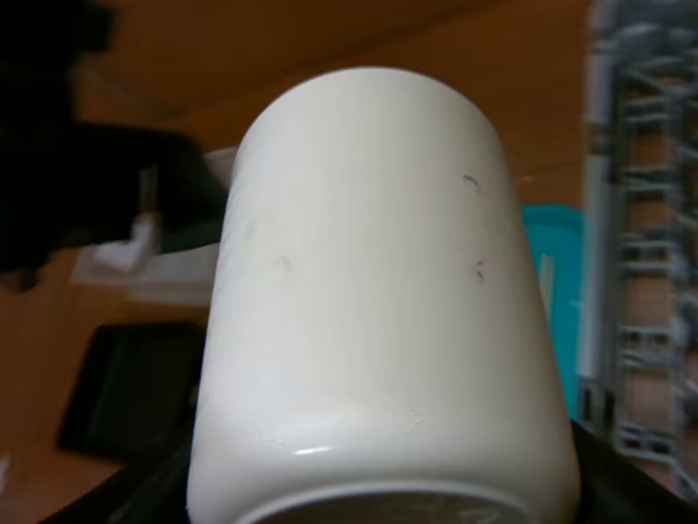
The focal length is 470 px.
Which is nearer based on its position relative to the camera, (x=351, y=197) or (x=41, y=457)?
(x=351, y=197)

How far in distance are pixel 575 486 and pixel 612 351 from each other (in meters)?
0.302

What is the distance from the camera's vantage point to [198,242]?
0.237m

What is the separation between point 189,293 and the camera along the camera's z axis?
71.7 centimetres

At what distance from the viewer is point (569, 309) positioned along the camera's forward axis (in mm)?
396

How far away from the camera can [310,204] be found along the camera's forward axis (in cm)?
7.9

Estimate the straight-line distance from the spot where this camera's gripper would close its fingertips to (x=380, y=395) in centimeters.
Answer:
3.7

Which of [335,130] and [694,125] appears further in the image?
[694,125]

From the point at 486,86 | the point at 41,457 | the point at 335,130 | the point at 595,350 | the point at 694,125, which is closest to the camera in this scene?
the point at 335,130

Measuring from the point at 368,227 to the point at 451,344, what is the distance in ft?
0.072

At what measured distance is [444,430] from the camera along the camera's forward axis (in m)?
0.061

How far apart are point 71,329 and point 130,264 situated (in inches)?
7.26

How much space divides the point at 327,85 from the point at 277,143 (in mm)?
17

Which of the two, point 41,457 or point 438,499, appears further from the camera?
point 41,457

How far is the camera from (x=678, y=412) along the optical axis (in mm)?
316

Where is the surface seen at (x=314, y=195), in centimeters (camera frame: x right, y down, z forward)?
(-0.6, -1.1, 8.0)

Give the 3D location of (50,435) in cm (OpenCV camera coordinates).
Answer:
(-49.2, 28.7, 80.7)

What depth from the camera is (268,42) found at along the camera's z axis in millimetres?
779

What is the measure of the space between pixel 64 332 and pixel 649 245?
0.953m

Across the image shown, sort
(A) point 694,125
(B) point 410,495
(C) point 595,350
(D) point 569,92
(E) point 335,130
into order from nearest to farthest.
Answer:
(B) point 410,495 → (E) point 335,130 → (C) point 595,350 → (A) point 694,125 → (D) point 569,92

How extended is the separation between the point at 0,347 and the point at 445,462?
113.5 centimetres

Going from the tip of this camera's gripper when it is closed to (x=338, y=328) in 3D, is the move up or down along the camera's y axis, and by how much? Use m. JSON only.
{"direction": "up", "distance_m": 0.025}

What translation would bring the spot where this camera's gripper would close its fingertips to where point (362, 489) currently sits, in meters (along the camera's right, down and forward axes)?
(-0.004, -0.006, -0.035)

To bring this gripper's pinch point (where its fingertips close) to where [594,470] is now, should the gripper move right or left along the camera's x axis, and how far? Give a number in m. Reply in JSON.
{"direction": "right", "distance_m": 0.029}

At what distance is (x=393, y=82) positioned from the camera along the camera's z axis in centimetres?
9.6

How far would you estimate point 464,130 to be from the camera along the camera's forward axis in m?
0.091

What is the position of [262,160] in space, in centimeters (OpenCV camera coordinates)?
(-1.7, -2.0, 9.3)
